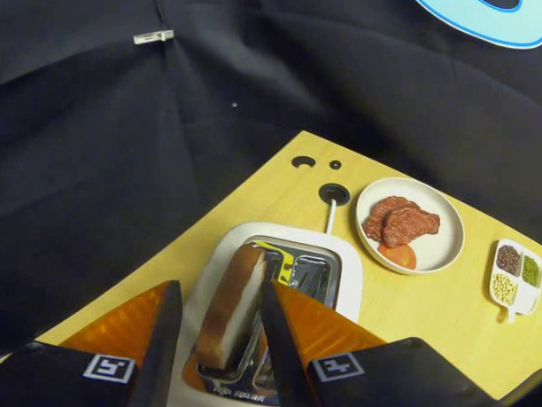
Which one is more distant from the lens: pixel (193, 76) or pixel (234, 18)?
Looks like pixel (193, 76).
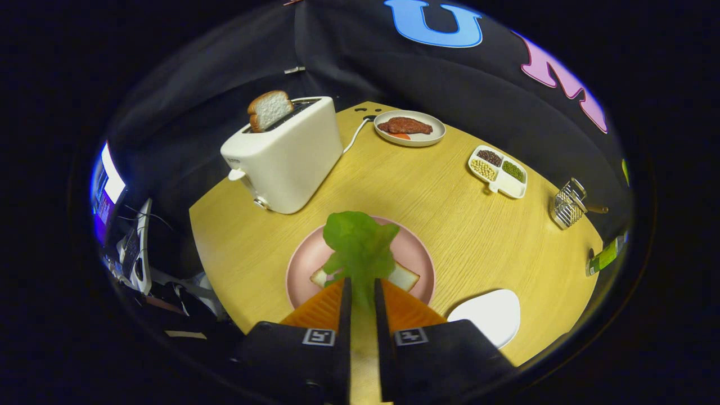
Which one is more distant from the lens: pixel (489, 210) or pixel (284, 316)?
Looks like pixel (489, 210).
